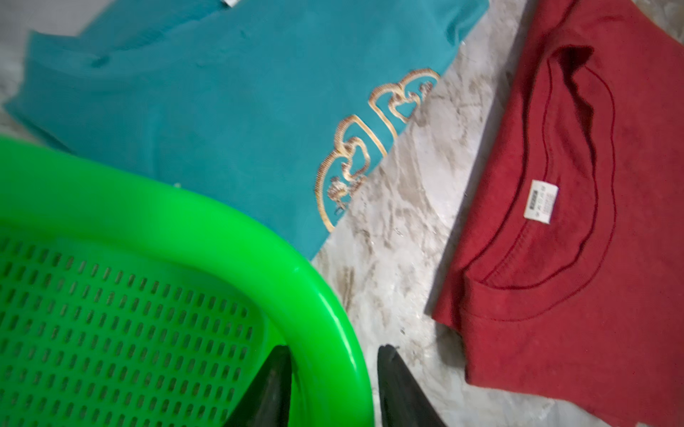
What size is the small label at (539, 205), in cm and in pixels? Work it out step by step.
Physical size: about 2.6 cm
Endpoints: (536, 220), (546, 182)
Apparent size = sqrt((546 - 536)^2 + (220 - 182)^2) = 39 px
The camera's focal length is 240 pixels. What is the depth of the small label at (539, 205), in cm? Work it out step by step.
Depth = focal length * physical size / apparent size = 240 * 2.6 / 39 = 16.0 cm
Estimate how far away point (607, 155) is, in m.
0.181
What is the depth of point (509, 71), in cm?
18.9
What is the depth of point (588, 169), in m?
0.176
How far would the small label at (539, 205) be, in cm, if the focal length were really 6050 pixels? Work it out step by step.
Depth = focal length * physical size / apparent size = 6050 * 2.6 / 39 = 403.3 cm
